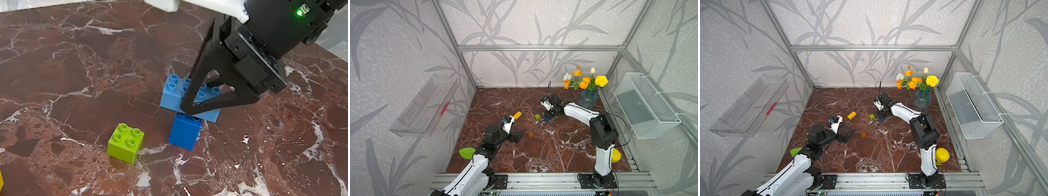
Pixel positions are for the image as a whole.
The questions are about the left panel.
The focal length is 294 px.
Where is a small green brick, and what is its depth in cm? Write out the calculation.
Pixel: (125, 142)
Edges: (110, 137), (140, 149)
Size in the image = √((140 - 110)² + (149 - 137)²) = 32 px
Actual size ≈ 3.3 cm
Distance = focal length × actual size / size in the image = 294 × 3.3 / 32 = 30.3 cm
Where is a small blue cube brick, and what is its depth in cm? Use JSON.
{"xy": [185, 132], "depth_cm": 34.5}
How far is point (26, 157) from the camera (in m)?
0.303
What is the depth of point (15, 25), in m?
0.456
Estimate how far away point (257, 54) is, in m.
0.235
